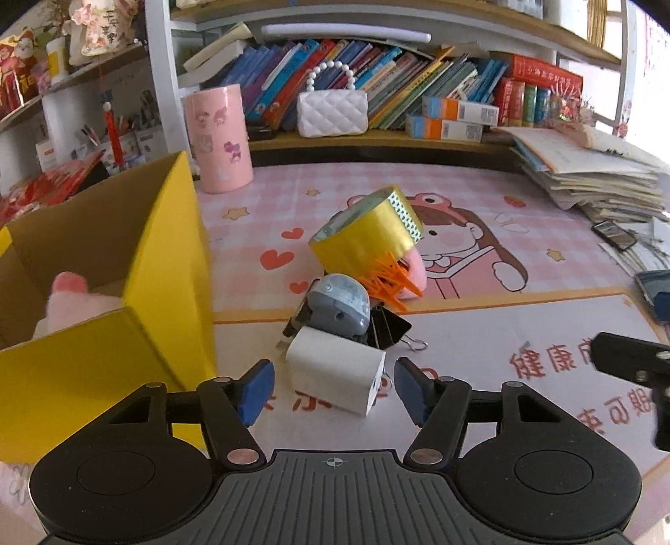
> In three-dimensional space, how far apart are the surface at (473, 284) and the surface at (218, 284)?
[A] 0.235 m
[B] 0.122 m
A
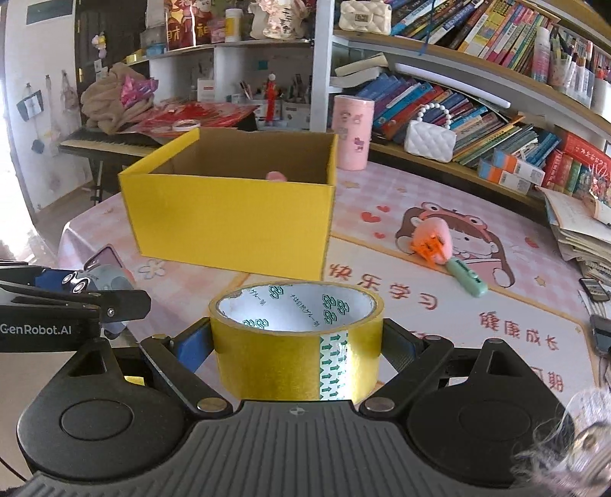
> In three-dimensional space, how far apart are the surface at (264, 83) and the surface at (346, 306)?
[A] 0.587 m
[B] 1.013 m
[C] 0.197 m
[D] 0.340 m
B
